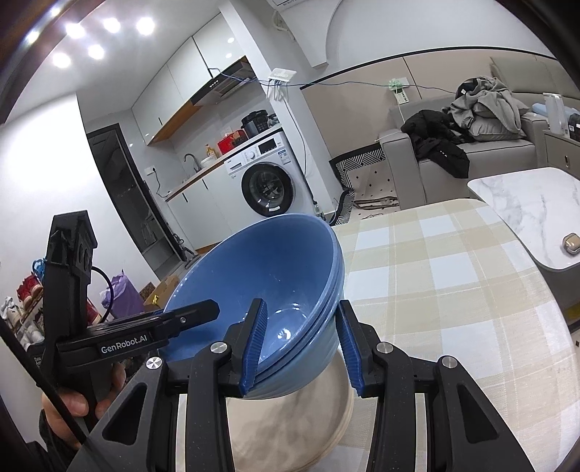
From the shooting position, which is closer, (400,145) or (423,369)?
(423,369)

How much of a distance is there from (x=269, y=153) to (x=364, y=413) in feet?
5.535

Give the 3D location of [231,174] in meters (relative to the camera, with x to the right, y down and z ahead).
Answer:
(-0.586, -0.662, 1.769)

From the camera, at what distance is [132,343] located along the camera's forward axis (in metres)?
0.132

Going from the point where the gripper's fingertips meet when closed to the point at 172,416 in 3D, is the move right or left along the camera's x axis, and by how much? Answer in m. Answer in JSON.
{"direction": "left", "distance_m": 0.047}

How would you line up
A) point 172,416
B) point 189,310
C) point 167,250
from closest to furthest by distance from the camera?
point 172,416 < point 189,310 < point 167,250

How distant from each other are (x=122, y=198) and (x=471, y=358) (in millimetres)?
3726

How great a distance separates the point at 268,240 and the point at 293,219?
3.8 centimetres

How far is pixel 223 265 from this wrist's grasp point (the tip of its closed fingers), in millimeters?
127

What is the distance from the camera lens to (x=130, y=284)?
1.113 meters

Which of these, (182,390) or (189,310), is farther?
(189,310)

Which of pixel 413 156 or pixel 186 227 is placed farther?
pixel 186 227

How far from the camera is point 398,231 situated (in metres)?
0.431

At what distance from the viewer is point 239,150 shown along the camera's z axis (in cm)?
167.0

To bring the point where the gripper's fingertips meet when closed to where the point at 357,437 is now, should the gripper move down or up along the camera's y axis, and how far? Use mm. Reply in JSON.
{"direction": "down", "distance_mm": 148}

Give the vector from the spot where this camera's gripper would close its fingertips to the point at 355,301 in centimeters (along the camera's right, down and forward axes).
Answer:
(8.3, 4.0, 19.7)

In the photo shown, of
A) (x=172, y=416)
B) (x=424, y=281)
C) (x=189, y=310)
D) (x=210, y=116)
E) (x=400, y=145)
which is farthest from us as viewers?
(x=210, y=116)

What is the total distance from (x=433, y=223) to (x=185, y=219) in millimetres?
2619

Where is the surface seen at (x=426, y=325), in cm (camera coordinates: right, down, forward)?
(15.5, 9.1, 22.9)

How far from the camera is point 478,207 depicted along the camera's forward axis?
359mm

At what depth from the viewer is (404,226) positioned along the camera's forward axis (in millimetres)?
437

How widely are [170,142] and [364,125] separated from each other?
2.499 meters

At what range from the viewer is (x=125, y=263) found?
1320 millimetres

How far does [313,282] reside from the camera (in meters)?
0.188

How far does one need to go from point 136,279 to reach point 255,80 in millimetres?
2113

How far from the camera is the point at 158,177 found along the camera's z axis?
89.75 inches

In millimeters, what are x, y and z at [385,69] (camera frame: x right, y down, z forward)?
(734, -1554, 1314)
